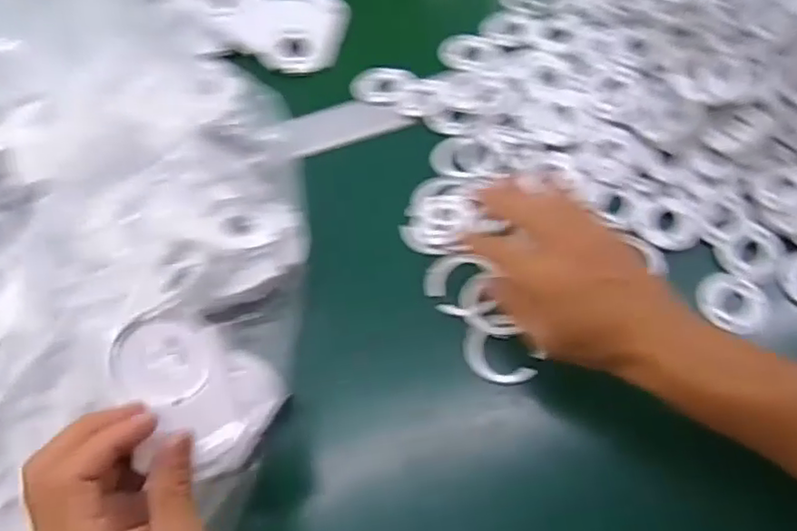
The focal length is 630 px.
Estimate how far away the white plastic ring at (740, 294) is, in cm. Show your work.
Endpoints: (696, 302), (768, 302)
Real size ≈ 5.3 cm
Size in pixels = 768 - 696 = 72 px
Distance = focal length · real size / size in pixels = 630 · 5.3 / 72 = 46.4 cm
